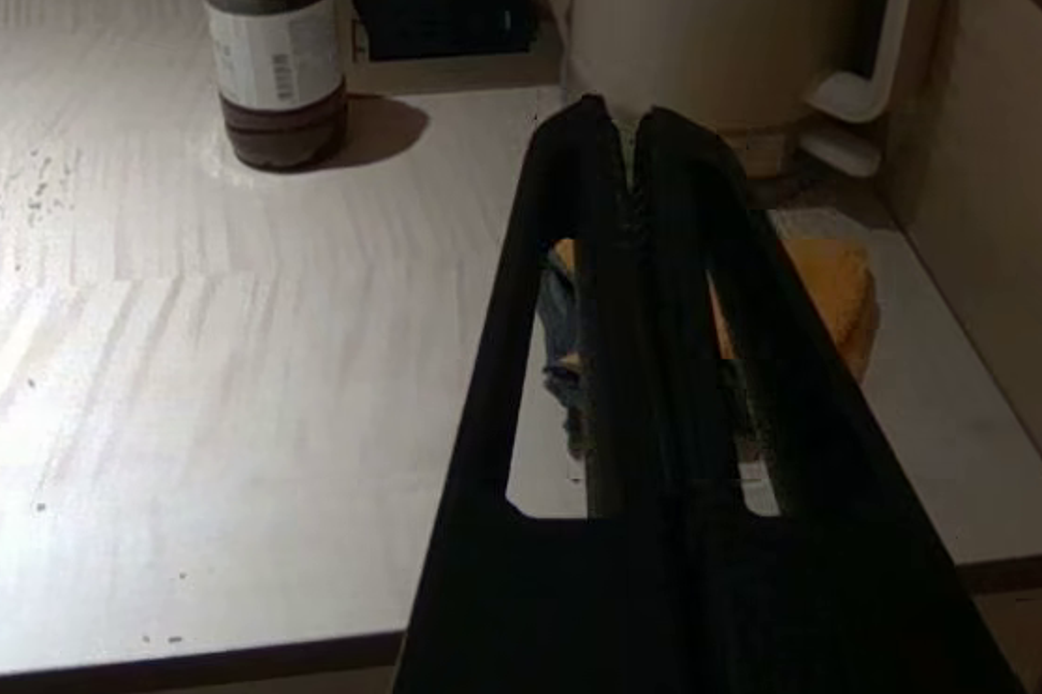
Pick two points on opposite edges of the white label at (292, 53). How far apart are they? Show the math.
True size ≈ 6.0 cm
Edges: (215, 58), (338, 51)
Size in pixels = √((338 − 215)² + (58 − 51)²) = 123 px
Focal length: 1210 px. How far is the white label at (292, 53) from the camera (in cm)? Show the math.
Distance = focal length × true size ÷ size in pixels = 1210 × 6.0 ÷ 123 = 59.0 cm
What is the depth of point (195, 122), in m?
0.68
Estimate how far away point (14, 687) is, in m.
0.40
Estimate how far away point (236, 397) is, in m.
0.50
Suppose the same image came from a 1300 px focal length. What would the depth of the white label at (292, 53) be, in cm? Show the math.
Distance = focal length × true size ÷ size in pixels = 1300 × 6.0 ÷ 123 = 63.4 cm
